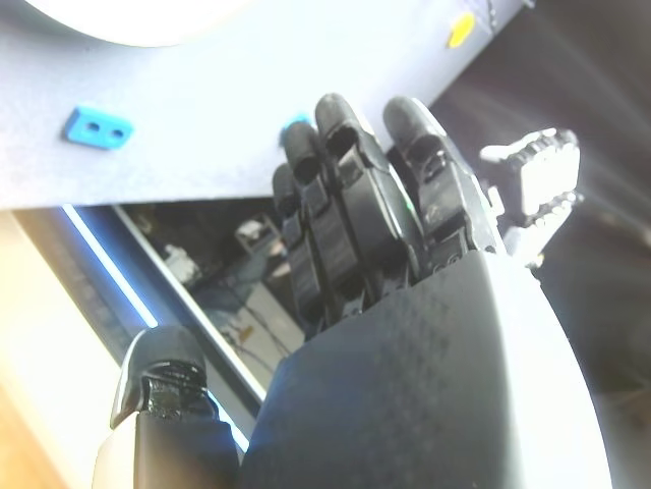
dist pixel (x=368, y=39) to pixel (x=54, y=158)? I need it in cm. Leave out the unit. 37.0
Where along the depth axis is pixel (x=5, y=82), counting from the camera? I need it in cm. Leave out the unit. 19.0
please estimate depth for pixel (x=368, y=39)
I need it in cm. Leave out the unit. 42.9
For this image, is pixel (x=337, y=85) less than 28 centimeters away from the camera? no
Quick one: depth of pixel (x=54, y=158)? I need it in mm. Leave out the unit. 250
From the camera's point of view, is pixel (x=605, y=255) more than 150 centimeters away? no
